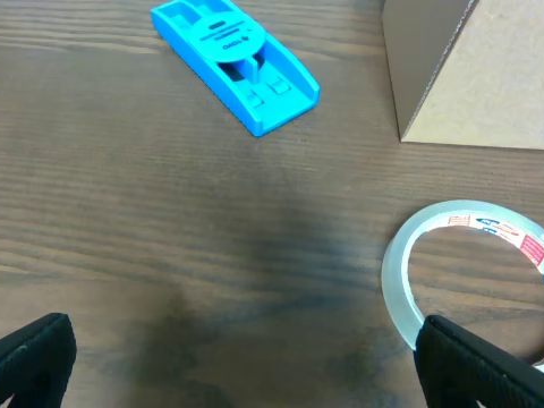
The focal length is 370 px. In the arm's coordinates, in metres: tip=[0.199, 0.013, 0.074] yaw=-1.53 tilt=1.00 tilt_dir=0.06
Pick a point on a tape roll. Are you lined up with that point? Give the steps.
Tape roll: at (461, 213)
Where the gripper would land if lowered straight down: (243, 374)
Gap right in the picture: about 0.116 m
Gap up in the picture: about 0.078 m
Picture right, in the arm's axes = (cos(yaw), sin(yaw)) = (cos(-1.53), sin(-1.53)) = (0.041, -0.999)
Picture up, in the arm's axes = (-sin(yaw), cos(yaw)) = (0.999, 0.041)
Move = gap right * picture right + gap up * picture up = 0.116 * (0.041, -0.999) + 0.078 * (0.999, 0.041) = (0.083, -0.113) m
Goal = tip + move = (0.199, 0.013) + (0.083, -0.113) = (0.282, -0.100) m
Distance to move = sqrt(0.083^2 + (-0.113)^2) = 0.140 m
Lined up (within 0.02 m)? 0.140 >= 0.02, so no
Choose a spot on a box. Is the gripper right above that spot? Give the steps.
Box: at (494, 60)
Where the gripper would land if lowered straight down: (243, 374)
Gap right in the picture: about 0.118 m
Gap up in the picture: about 0.129 m
Picture right, in the arm's axes = (cos(yaw), sin(yaw)) = (cos(-1.53), sin(-1.53)) = (0.041, -0.999)
Picture up, in the arm's axes = (-sin(yaw), cos(yaw)) = (0.999, 0.041)
Move = gap right * picture right + gap up * picture up = 0.118 * (0.041, -0.999) + 0.129 * (0.999, 0.041) = (0.134, -0.113) m
Goal = tip + move = (0.199, 0.013) + (0.134, -0.113) = (0.333, -0.100) m
Distance to move = sqrt(0.134^2 + (-0.113)^2) = 0.175 m
Lined up (within 0.02 m)? 0.175 >= 0.02, so no
